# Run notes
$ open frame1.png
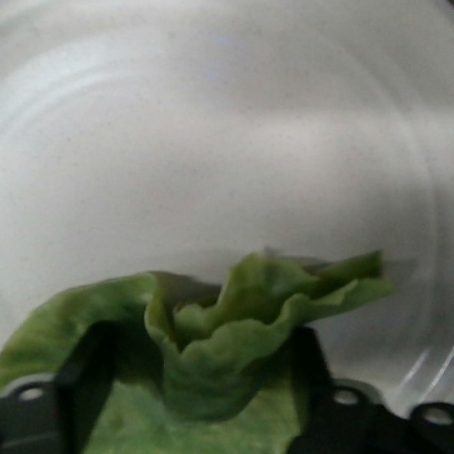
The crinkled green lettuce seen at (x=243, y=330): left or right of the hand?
Right, no doubt.
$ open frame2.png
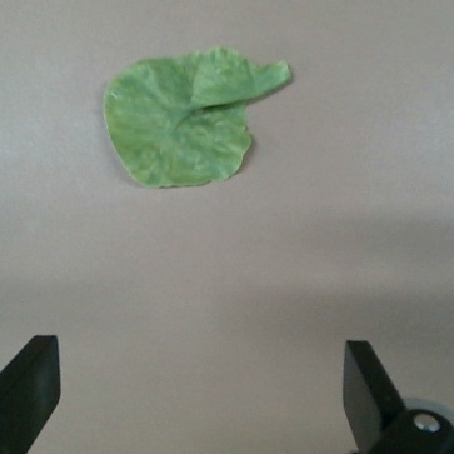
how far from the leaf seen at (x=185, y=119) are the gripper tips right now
The leaf seen at (x=185, y=119) is 0.241 m away.
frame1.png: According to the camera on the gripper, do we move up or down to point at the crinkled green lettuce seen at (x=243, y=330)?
Direction: up.
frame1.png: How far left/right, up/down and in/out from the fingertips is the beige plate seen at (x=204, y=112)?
Head 0.003 m to the right, 0.083 m up and 0.029 m back.
